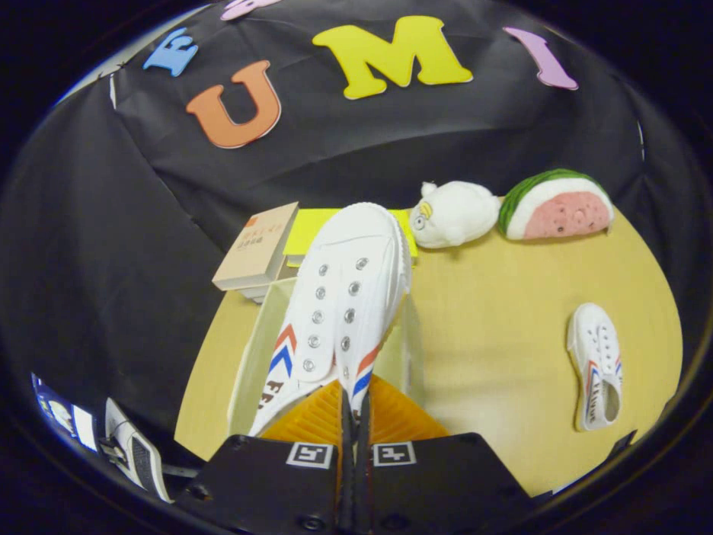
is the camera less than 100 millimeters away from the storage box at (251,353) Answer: No.
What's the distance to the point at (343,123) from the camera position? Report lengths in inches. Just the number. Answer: 21.4
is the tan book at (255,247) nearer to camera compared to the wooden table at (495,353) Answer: No.
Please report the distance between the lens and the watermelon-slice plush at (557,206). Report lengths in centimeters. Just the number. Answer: 33.8
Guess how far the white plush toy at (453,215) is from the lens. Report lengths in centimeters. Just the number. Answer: 42.8
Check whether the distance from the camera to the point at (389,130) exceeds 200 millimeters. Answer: Yes.
